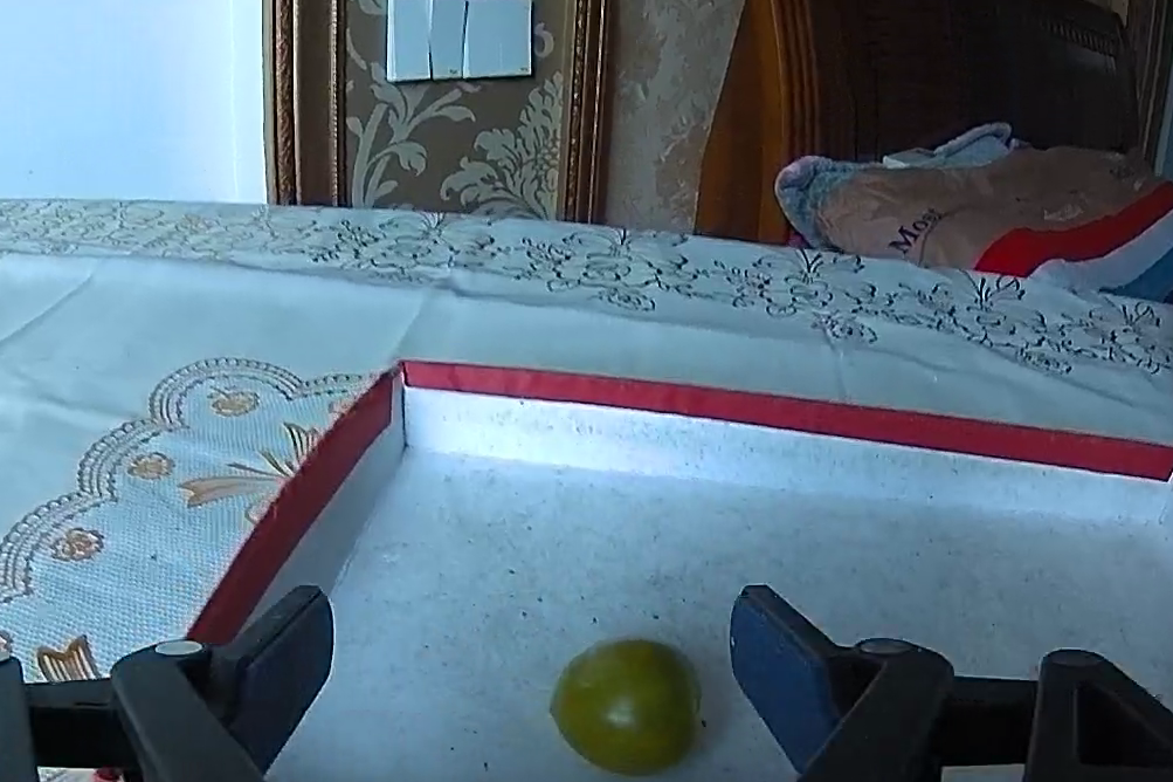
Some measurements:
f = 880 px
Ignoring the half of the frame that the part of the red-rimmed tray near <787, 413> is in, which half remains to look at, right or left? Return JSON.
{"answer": "left"}

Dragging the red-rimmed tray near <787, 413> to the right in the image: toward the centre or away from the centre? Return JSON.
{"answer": "away from the centre"}

